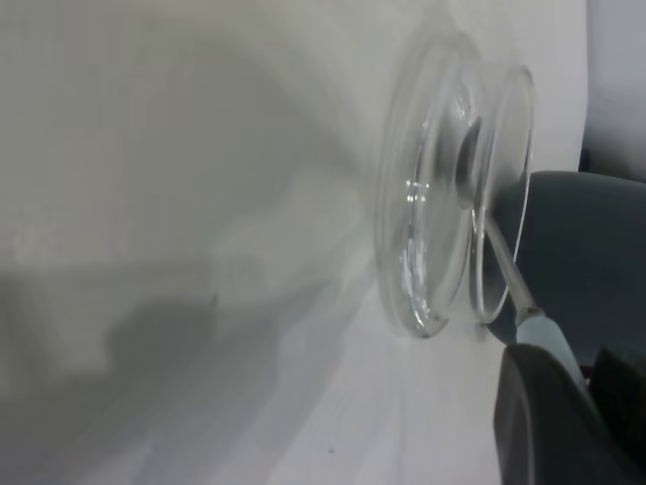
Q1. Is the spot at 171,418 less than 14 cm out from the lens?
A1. yes

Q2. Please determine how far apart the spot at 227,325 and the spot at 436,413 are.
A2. about 18.0 cm

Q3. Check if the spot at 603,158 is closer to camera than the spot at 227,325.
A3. no

